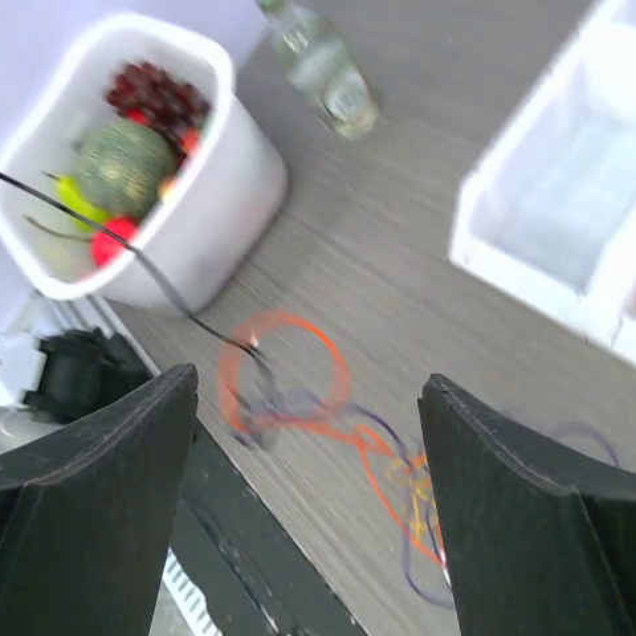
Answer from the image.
1. right or left: where does the bin at (223, 199) have to go to get to the bottle at (321, 60)?
right
2. quick one: in the image, would the bin at (223, 199) go down or up to get to the bottle at (321, 60)?
up
